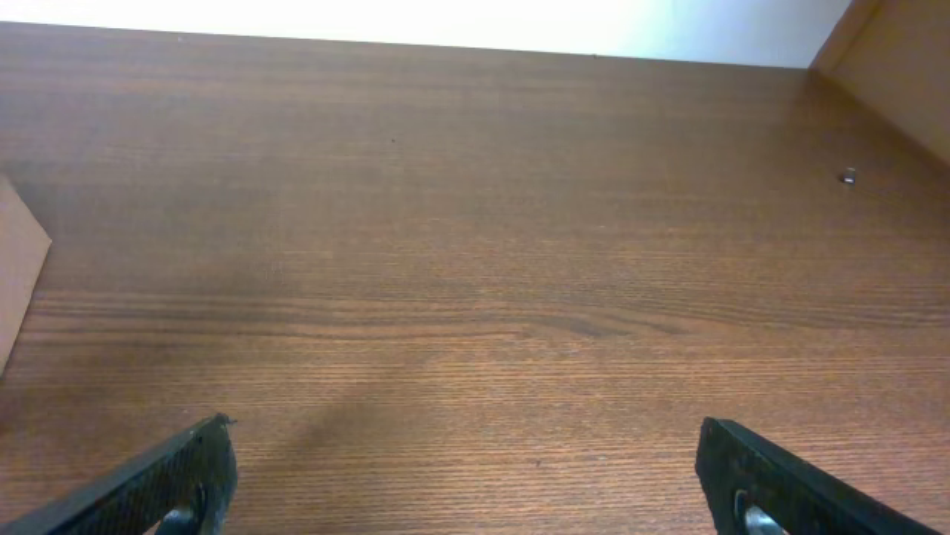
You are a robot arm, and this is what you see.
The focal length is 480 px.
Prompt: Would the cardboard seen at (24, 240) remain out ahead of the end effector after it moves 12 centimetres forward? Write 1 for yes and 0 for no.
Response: 1

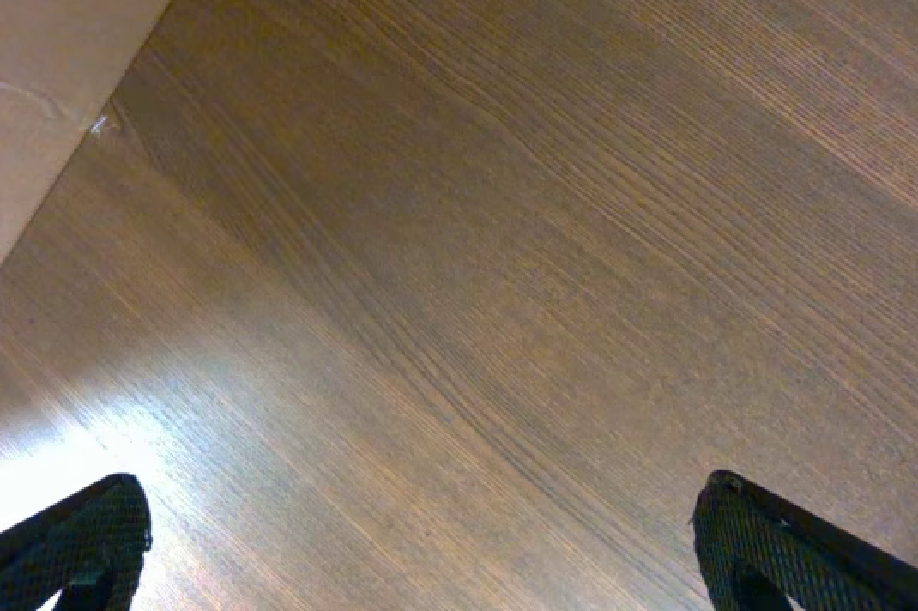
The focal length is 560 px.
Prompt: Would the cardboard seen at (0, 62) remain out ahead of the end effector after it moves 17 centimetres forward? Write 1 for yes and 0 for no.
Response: 1

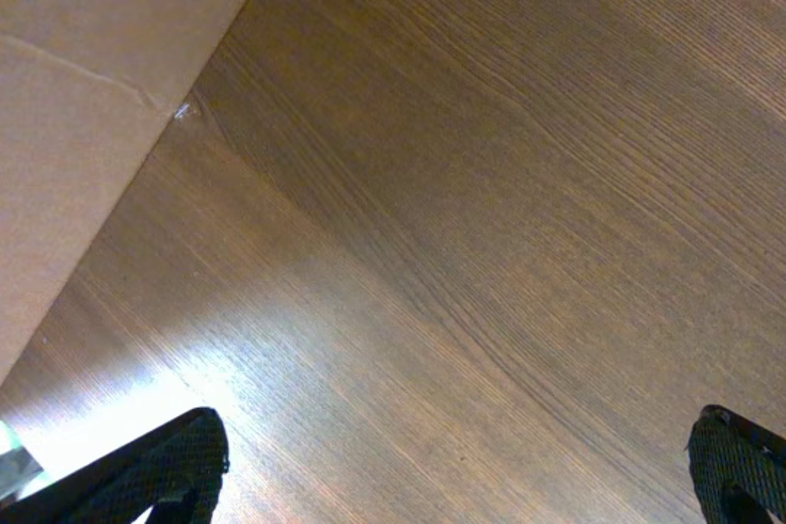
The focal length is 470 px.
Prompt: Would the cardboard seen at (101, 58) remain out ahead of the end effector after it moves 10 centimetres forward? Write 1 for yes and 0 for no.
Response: 1

